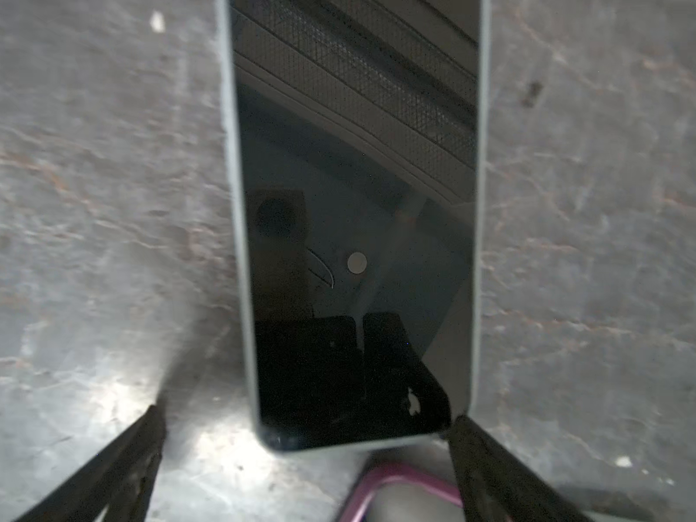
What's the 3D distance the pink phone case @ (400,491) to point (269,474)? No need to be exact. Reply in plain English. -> About 46 mm apart.
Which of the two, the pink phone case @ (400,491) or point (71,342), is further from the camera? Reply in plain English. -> It's the pink phone case @ (400,491).
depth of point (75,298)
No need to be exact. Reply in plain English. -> Looks like 78 mm.
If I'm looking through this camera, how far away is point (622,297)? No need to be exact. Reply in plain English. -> It's roughly 127 mm from the lens.
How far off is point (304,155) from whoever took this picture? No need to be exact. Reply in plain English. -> About 91 mm.
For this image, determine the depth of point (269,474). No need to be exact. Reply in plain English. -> 100 mm from the camera.
